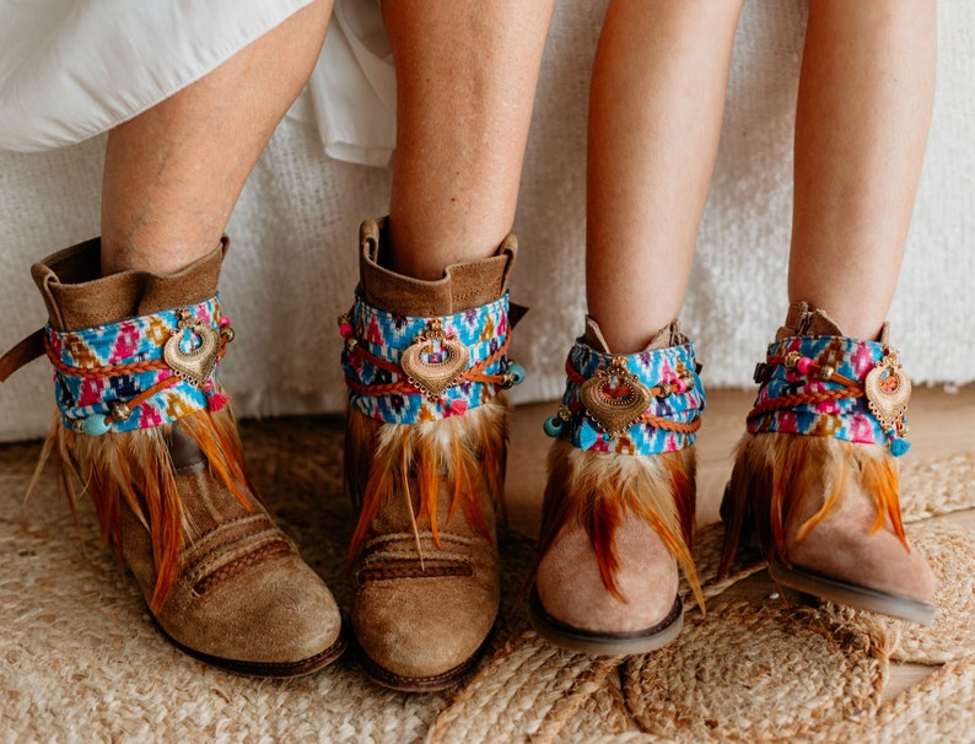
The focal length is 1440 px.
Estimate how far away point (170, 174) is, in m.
0.838
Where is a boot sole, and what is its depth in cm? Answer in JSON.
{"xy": [265, 667], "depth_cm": 84.6}
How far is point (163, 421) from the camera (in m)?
0.872
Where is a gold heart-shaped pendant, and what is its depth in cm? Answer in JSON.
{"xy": [435, 361], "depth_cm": 86.5}
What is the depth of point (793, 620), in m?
0.905
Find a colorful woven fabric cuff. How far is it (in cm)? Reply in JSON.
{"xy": [139, 370], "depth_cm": 85.6}
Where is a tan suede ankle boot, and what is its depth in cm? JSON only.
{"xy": [425, 461], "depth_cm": 88.4}
